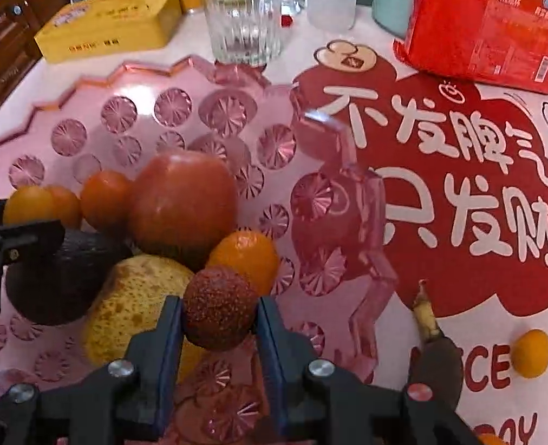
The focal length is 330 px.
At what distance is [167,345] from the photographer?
0.085 m

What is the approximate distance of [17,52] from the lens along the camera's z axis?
894 millimetres

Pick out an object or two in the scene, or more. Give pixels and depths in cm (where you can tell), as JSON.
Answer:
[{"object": "dark avocado", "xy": [61, 280], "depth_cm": 14.7}, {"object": "rough red lychee", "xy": [219, 309], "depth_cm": 10.8}, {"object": "pink glass fruit plate", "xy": [45, 139]}, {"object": "yellow pear", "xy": [131, 307], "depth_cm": 12.9}, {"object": "dark banana", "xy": [435, 355], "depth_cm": 17.1}, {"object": "apple", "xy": [183, 204], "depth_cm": 16.6}]

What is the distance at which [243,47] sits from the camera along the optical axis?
0.303 m

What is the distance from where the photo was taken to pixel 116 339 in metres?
0.123

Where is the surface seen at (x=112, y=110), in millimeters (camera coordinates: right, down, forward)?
(-120, -86, 219)

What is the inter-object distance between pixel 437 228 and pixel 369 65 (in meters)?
0.200

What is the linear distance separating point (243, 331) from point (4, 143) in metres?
0.223

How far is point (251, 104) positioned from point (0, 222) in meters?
0.173

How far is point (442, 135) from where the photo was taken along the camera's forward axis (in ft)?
0.924

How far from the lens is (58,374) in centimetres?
14.5

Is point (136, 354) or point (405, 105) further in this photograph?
point (405, 105)

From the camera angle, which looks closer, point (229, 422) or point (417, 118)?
point (229, 422)

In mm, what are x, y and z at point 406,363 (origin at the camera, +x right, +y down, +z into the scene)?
(87, 88, 186)

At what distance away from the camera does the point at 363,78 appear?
0.314 m

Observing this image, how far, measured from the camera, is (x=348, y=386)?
0.231ft

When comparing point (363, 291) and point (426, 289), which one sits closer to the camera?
point (363, 291)
